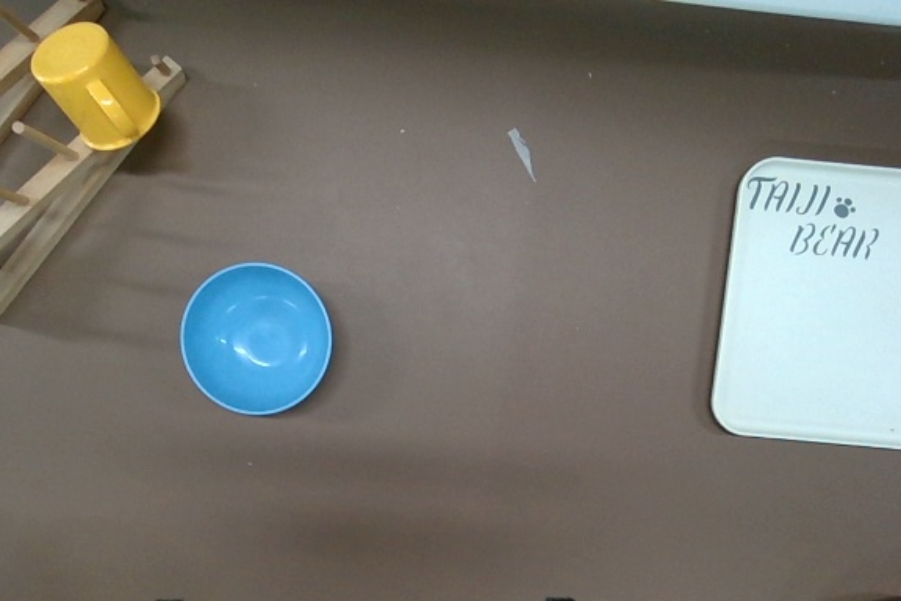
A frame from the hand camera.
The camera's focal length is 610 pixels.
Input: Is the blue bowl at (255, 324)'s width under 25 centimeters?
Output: yes
